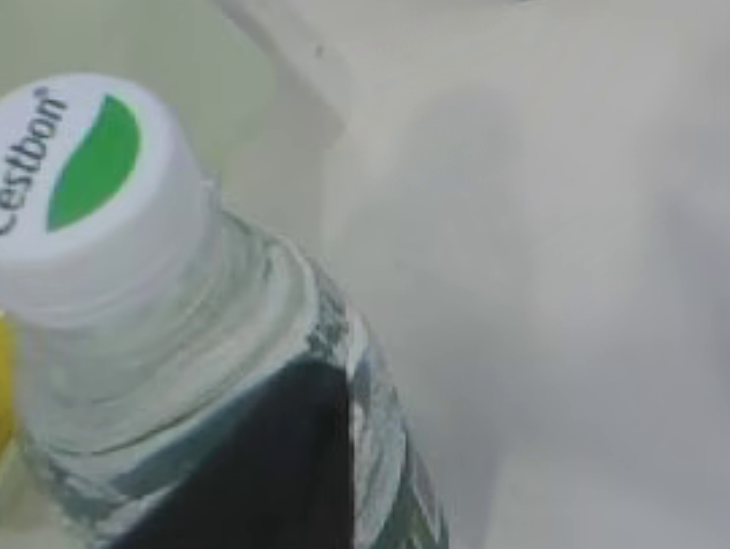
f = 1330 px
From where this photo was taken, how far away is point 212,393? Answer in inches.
8.1 in
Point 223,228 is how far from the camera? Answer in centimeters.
20.0 cm
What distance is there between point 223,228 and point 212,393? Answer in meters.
0.025 m
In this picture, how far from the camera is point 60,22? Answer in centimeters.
40.9 cm
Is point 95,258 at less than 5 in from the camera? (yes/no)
No
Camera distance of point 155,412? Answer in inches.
8.0 in
